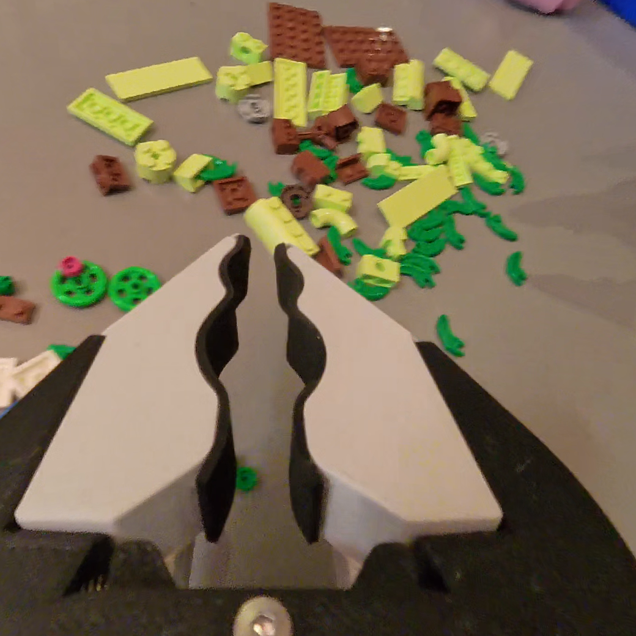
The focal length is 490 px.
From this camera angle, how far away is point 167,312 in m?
0.100

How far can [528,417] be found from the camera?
216mm

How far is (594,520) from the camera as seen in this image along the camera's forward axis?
70 millimetres

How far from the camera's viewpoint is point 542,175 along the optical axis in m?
0.290

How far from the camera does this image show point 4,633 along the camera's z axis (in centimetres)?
5.0

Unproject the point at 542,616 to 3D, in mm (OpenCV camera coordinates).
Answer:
(24, 33, 60)

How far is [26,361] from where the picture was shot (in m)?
0.159

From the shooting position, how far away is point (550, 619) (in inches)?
2.34

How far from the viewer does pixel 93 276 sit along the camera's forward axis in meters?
0.178

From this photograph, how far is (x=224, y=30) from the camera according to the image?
0.262 m
